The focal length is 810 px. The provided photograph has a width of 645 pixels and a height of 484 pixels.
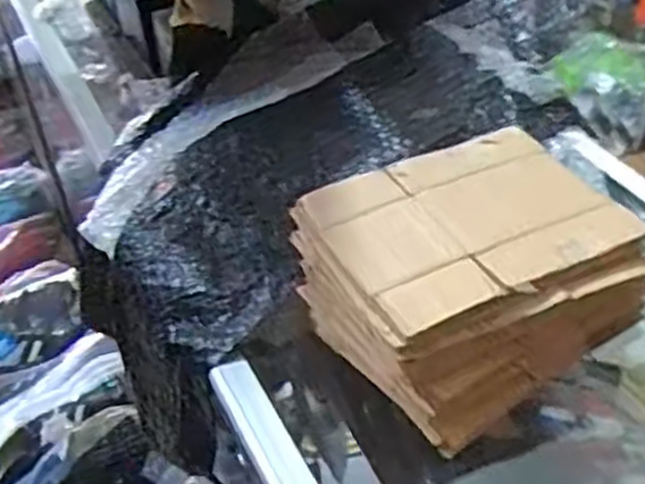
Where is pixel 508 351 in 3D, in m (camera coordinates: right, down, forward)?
(0.123, 0.073, 0.536)

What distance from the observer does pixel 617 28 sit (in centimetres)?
243.2

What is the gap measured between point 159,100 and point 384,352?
0.429m

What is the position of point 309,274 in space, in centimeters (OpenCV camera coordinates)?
(-1.0, 2.4, 60.4)

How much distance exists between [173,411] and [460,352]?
0.915 feet

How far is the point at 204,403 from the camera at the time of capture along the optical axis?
65.8 cm

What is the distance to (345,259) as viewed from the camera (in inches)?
21.71

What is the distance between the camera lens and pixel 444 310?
0.510 m

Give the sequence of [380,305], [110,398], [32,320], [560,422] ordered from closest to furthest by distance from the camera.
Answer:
1. [380,305]
2. [560,422]
3. [110,398]
4. [32,320]

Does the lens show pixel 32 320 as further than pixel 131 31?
Yes

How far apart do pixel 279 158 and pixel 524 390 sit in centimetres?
30.8

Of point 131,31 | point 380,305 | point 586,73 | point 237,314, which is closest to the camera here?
point 380,305

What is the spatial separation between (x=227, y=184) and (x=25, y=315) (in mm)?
868

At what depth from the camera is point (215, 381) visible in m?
0.603

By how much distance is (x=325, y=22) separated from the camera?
877 mm

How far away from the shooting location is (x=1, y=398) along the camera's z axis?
1346mm

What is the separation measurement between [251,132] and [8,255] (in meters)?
1.436

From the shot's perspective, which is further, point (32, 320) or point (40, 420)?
point (32, 320)

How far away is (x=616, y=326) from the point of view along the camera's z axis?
1.914 feet

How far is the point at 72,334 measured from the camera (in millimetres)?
1382

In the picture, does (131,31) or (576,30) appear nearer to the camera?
(131,31)

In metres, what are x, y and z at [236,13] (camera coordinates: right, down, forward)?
(-0.085, -0.228, 0.807)

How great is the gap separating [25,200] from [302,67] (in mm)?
1626
